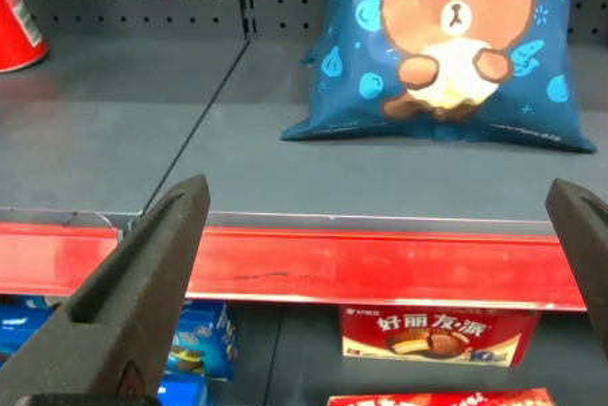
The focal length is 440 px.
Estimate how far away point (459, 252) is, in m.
0.243
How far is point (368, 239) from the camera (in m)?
0.241
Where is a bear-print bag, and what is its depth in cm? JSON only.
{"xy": [440, 57], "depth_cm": 28.1}
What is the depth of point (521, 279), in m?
0.246
